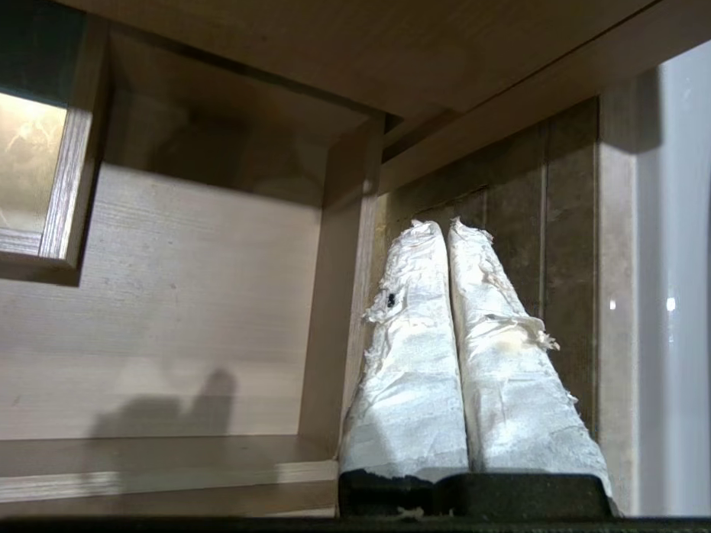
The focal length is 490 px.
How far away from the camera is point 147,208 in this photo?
0.53 m

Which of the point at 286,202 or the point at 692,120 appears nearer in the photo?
the point at 692,120

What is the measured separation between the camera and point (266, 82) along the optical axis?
1.495 feet

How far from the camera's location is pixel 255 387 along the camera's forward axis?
55.5 cm

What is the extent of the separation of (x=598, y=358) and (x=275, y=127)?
41.5 cm

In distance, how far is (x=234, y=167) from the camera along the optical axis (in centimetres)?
56.5

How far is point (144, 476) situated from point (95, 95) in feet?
1.01

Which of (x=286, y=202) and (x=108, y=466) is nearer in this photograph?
(x=108, y=466)

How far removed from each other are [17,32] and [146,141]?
0.429 ft

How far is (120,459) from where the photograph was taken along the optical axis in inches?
17.25

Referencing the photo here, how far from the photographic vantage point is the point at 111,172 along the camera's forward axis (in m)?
0.51

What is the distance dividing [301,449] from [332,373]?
0.09 m

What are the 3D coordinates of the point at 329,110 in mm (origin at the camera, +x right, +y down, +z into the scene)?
(-25, -159, 505)

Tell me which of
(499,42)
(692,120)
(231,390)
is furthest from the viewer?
(231,390)

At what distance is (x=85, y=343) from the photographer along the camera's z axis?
494 millimetres

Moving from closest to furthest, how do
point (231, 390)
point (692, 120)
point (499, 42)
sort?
point (499, 42) < point (692, 120) < point (231, 390)

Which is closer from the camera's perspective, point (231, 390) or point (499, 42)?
point (499, 42)

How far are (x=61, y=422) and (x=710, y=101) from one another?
68.0 centimetres

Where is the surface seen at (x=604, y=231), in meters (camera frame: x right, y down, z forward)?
(0.199, -0.028, 0.375)

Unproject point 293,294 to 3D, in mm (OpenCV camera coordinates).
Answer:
(-70, 32, 582)

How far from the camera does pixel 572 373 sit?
0.38 metres

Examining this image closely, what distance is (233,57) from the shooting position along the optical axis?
39.2cm

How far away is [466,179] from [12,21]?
44.0 cm
